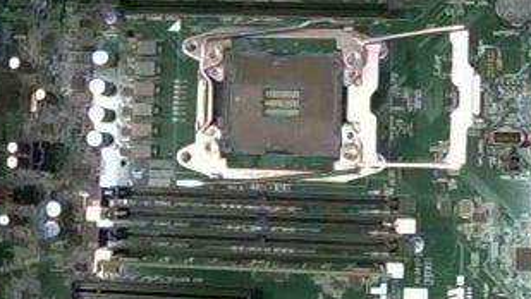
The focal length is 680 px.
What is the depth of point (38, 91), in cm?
33.2
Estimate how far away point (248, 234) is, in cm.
33.0
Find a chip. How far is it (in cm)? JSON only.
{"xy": [282, 97], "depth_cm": 33.2}
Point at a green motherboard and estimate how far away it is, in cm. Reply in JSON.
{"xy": [279, 136], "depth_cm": 33.1}
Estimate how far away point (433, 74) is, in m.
0.331
